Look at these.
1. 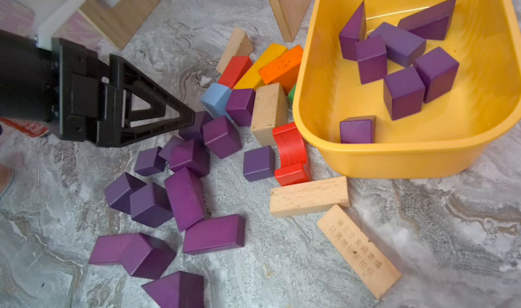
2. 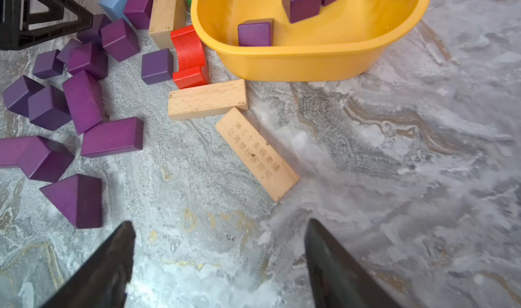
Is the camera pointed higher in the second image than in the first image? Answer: no
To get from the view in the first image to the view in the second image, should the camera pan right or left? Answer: right
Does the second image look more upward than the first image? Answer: no
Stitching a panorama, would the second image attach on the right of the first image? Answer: yes
